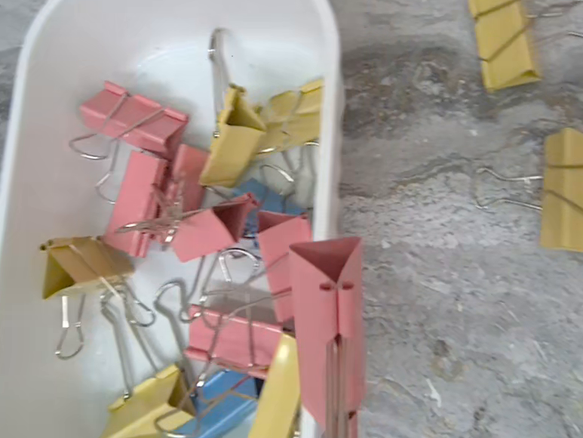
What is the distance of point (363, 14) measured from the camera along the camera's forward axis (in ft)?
0.90

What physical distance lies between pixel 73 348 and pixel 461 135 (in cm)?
23.3

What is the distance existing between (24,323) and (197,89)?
5.71 inches

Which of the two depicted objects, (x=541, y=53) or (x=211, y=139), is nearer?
(x=541, y=53)

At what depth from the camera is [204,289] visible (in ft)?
0.94

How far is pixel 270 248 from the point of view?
0.775 ft

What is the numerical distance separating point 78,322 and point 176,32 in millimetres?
161

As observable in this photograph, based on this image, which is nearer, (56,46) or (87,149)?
(56,46)

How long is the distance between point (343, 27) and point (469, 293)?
15.0 cm

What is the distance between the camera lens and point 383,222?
26.1cm

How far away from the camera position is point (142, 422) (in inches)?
10.41

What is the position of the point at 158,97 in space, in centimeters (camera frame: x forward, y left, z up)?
(30.7, 7.8, 6.9)

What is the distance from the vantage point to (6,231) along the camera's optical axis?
0.25m

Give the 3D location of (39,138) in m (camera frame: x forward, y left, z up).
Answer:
(0.266, 0.125, 0.039)

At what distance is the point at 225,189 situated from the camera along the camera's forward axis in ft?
0.93

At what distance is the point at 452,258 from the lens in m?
0.25

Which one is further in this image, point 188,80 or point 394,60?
point 188,80

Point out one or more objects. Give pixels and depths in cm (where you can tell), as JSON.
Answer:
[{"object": "white storage box", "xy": [19, 296], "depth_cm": 26.1}, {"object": "pink binder clip", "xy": [326, 313]}]
